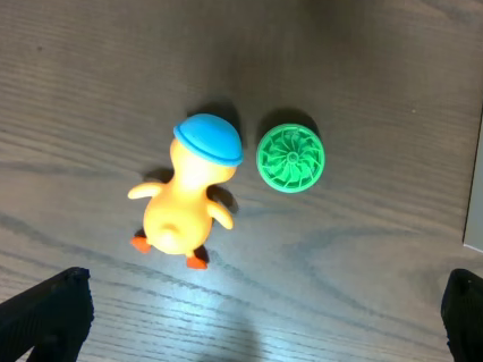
Question: If a reach ended at the small orange-yellow duck at [183, 205] instead of the round green ribbed disc at [290, 158], which way must the arm go to fix it, right or left?
Answer: right

Question: From the camera's viewpoint, on which side of the small orange-yellow duck at [183, 205] is the round green ribbed disc at [290, 158] located: right or left?
Answer: right

